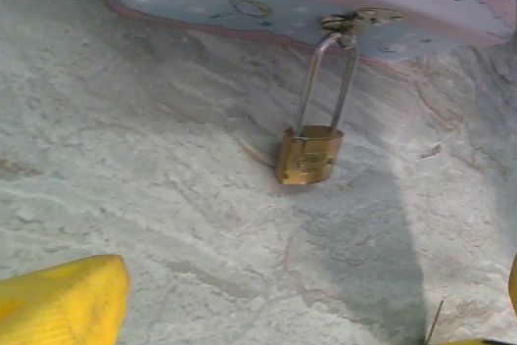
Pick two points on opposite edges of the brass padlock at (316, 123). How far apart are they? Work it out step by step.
Actual span ≈ 7.1 cm
Edge pixels: (301, 183), (340, 32)
Apparent span = √((340 − 301)² + (183 − 32)²) = 156 px
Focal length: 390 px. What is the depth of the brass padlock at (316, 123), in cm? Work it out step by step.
Depth = focal length × actual span ÷ apparent span = 390 × 7.1 ÷ 156 = 17.8 cm
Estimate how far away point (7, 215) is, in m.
0.125
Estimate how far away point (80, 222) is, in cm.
13.7
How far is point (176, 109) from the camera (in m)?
0.159
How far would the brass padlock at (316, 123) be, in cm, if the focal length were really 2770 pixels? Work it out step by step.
Depth = focal length × actual span ÷ apparent span = 2770 × 7.1 ÷ 156 = 126.1 cm
